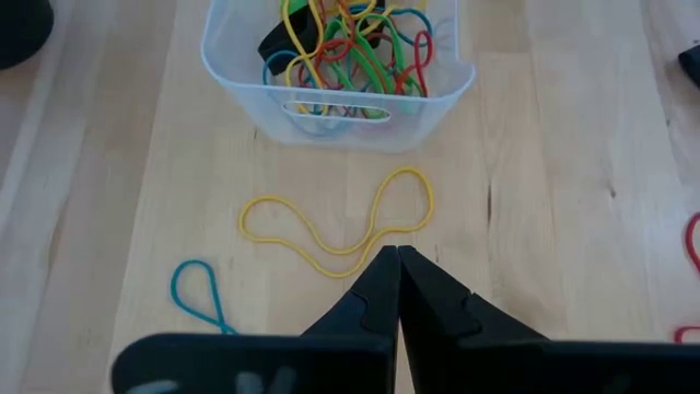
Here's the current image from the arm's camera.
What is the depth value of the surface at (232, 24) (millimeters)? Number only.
222
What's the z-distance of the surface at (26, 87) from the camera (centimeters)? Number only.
26.0
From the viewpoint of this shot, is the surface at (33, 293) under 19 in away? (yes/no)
Yes
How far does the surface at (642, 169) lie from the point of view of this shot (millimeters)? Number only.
248
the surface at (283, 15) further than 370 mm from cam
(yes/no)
No
